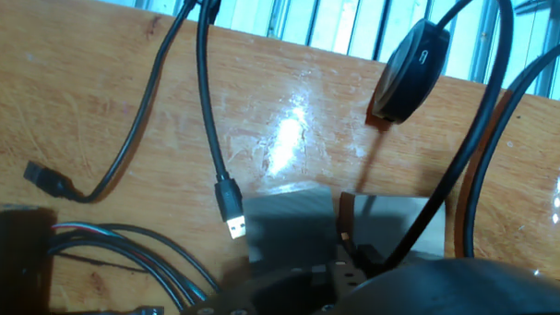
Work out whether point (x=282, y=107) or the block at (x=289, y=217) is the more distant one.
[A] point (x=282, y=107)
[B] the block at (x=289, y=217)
[A]
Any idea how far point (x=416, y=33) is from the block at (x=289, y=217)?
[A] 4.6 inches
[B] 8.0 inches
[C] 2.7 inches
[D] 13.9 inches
[A]
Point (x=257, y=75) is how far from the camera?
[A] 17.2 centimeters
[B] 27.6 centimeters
[B]
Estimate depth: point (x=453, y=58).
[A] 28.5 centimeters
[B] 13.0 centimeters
[A]
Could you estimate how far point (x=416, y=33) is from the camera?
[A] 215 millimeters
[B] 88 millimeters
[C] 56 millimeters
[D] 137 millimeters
[A]
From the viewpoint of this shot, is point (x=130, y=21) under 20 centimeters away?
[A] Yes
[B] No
[B]
